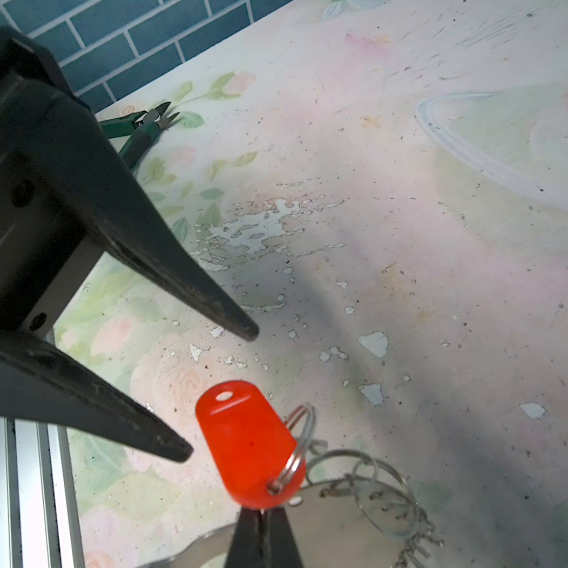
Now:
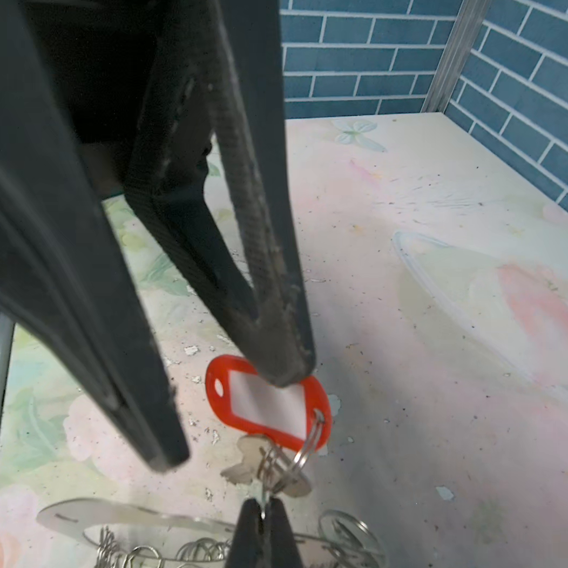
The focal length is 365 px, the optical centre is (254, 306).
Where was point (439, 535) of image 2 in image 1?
[533, 460]
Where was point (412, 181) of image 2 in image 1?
[430, 25]
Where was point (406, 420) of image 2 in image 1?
[470, 335]
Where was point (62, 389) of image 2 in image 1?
hidden
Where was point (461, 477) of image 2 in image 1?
[551, 384]
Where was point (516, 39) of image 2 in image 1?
out of view
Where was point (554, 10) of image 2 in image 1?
out of view
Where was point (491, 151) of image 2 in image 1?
out of view
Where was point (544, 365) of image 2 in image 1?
out of view
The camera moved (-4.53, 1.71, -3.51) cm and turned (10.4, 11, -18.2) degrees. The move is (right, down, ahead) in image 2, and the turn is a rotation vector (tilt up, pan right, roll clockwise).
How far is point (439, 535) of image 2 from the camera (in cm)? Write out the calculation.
Match in image 1: (533, 460)
Lens distortion: small, but non-square pixels can throw off triangulation
Estimated depth ≈ 25.2 cm
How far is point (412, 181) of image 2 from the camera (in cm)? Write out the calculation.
Match in image 1: (430, 25)
Lens distortion: small, but non-square pixels can throw off triangulation
Estimated depth ≈ 55.0 cm
